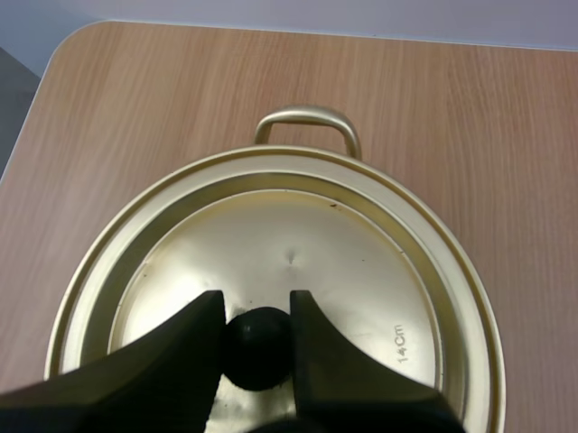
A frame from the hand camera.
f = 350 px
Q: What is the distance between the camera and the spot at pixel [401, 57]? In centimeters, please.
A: 26.8 centimeters
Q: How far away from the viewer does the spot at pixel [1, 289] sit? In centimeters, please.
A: 24.5 centimeters
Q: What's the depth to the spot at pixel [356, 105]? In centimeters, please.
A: 26.0 centimeters
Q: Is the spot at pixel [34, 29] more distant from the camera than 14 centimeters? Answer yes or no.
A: Yes
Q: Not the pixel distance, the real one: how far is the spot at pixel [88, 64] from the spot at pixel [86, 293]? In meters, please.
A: 0.238 meters
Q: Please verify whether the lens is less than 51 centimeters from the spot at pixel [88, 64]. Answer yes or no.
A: Yes
